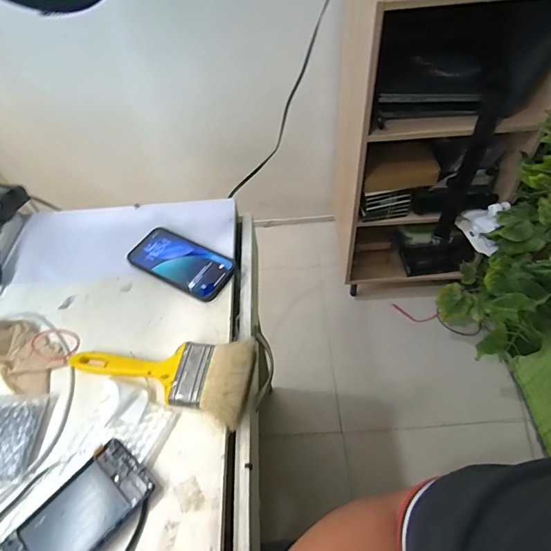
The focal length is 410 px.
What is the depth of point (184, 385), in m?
0.460
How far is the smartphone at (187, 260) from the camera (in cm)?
58.1
